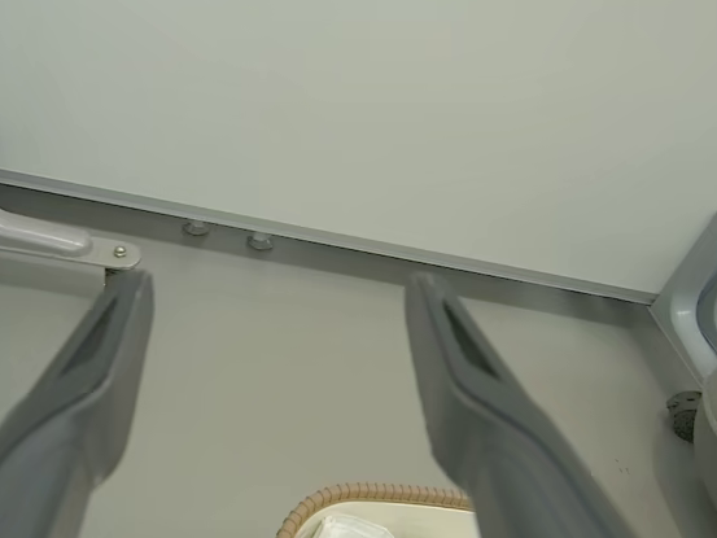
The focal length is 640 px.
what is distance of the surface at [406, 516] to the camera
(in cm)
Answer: approximately 47.1 centimetres
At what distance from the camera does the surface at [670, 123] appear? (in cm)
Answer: approximately 77.3 centimetres
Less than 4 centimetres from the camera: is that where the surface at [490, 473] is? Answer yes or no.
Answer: no
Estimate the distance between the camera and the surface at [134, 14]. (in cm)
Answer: approximately 62.6 centimetres
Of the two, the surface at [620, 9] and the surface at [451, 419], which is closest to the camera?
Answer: the surface at [451, 419]
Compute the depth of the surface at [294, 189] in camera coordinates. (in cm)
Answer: approximately 77.6 centimetres
